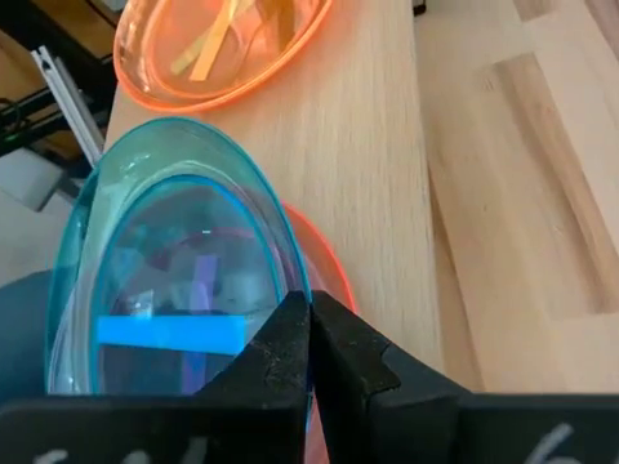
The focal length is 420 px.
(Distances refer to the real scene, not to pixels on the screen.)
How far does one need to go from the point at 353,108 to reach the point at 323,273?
0.085 metres

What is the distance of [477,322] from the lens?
0.289 meters

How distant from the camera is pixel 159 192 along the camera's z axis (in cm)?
16.5

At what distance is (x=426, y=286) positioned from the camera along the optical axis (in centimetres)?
16.6

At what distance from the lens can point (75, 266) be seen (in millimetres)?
170

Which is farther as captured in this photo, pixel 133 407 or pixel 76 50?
pixel 76 50

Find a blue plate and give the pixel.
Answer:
(172, 284)

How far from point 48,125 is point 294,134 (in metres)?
0.554

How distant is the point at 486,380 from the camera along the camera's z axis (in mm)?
276

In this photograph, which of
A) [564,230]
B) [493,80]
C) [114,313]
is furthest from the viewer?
[493,80]

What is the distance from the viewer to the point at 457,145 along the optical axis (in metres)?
0.334

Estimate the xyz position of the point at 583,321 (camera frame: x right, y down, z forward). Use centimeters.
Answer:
(16.7, 5.5, 26.9)

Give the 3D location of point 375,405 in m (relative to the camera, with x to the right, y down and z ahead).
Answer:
(0.009, 0.024, 0.058)

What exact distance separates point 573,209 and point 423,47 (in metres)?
0.184

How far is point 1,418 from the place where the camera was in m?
0.032

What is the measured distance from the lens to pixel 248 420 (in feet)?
0.113

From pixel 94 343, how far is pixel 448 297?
231 mm

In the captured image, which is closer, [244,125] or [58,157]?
[244,125]
